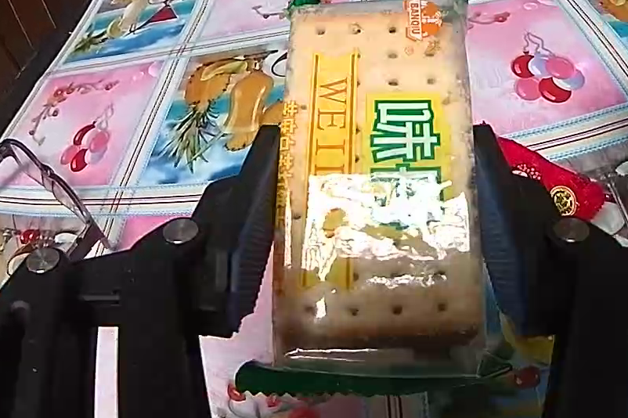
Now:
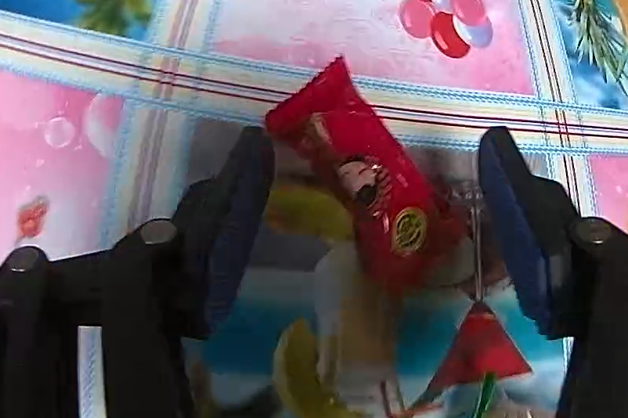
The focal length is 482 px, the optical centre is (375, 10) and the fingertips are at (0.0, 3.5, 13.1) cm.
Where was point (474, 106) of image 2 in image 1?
[587, 124]
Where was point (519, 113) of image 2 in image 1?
[621, 116]
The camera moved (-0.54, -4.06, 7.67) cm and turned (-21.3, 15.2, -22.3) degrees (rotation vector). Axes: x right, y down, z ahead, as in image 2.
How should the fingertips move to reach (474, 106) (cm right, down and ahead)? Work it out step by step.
Match in image 1: (587, 124)
Lens distortion: too large to triangulate
Estimated depth ≈ 17.3 cm
Right of the camera ≈ 3.7 cm
Down from the camera ≈ 3.6 cm
Offset = (right, down, depth) - fingertips = (3.7, 3.6, 17.3) - (0.0, 3.5, 13.1) = (3.7, 0.1, 4.2) cm
Between the fingers? no
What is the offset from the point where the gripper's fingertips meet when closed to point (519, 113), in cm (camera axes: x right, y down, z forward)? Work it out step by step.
Match in image 1: (621, 116)
Lens distortion: too large to triangulate
Estimated depth ≈ 17.7 cm
Right of the camera ≈ 5.5 cm
Down from the camera ≈ 4.0 cm
Offset = (right, down, depth) - fingertips = (5.5, 4.0, 17.7) - (0.0, 3.5, 13.1) = (5.5, 0.5, 4.6) cm
Between the fingers? no
